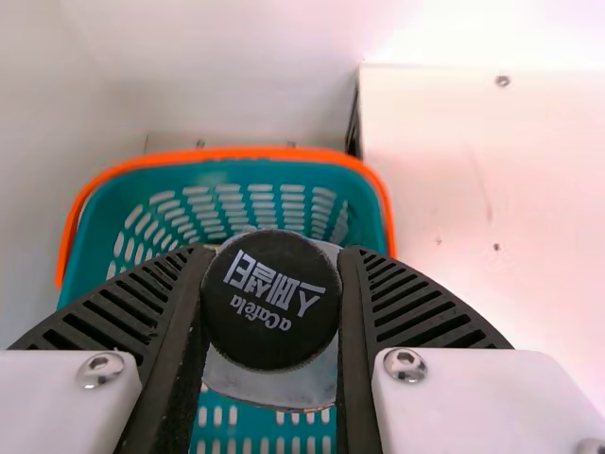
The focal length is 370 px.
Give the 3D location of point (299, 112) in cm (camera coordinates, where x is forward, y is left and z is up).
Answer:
(52.1, 0.5, 15.4)

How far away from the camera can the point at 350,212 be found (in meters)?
0.371

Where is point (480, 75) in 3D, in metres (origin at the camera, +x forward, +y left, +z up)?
(0.437, -0.213, 0.174)

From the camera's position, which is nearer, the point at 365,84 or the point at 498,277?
the point at 498,277

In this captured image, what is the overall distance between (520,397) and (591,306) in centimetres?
37.2

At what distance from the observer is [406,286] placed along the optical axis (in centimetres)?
9.9

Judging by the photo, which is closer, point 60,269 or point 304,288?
point 304,288

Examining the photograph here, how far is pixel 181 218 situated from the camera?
0.438 metres

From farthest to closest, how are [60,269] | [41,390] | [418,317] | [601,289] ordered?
[601,289]
[60,269]
[418,317]
[41,390]

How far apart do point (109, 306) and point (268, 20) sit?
0.380m

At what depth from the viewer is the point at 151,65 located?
0.447 metres

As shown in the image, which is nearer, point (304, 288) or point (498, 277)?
point (304, 288)

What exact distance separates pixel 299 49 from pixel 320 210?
0.187m

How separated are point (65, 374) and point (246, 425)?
0.432 m

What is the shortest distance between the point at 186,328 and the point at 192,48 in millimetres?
418

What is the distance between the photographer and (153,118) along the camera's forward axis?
0.537m

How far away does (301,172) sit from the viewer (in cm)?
36.6

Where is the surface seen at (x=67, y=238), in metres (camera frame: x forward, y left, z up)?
(0.307, 0.198, -0.015)

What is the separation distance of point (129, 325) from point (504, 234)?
37.5cm

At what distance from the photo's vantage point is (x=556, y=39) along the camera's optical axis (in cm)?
40.1

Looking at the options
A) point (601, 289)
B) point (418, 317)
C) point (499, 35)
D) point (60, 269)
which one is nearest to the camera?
point (418, 317)

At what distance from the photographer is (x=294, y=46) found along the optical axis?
41.9cm

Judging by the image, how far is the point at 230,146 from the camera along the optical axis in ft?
1.958
